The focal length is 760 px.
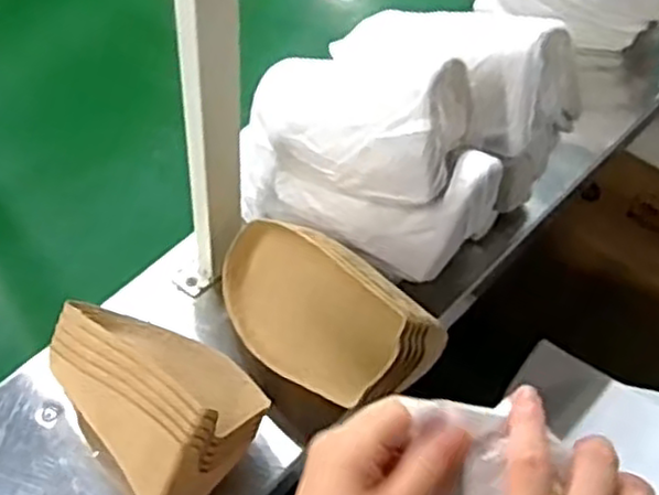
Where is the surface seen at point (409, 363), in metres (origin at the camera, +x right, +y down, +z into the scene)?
(0.059, 0.093, 0.599)

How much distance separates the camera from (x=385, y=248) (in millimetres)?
638

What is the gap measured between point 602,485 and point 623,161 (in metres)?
0.930

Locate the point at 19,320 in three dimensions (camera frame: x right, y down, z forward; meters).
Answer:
(-0.295, 0.068, 0.680)

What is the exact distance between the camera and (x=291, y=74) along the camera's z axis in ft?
2.229

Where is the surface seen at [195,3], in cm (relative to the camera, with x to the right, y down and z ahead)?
(-8.9, -15.0, 50.3)

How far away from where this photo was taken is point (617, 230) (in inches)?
51.94

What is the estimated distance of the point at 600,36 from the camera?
3.098 ft

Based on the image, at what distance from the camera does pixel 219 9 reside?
1.706 ft

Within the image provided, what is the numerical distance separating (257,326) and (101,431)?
0.565 ft

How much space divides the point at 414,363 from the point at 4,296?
39.6 cm

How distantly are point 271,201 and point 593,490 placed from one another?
39.1 cm

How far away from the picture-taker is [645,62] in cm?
99.4

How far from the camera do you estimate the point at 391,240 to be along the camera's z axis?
0.634 meters

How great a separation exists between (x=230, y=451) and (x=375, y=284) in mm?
165

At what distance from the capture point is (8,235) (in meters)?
0.751

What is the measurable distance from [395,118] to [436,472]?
0.957 feet

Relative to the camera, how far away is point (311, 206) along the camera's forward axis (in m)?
0.652
